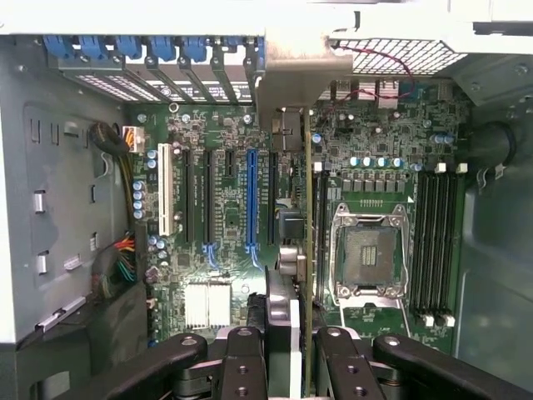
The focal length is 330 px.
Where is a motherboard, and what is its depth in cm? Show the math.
Location: (215, 183)
Edges: (134, 206), (461, 218)
Size in pixels = √((461 - 134)² + (218 - 206)²) = 327 px
Real size ≈ 31.6 cm
Distance from the camera = focal length × real size / size in pixels = 330 × 31.6 / 327 = 31.9 cm
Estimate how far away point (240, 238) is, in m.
0.320
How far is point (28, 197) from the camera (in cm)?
18.9
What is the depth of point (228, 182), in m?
0.315
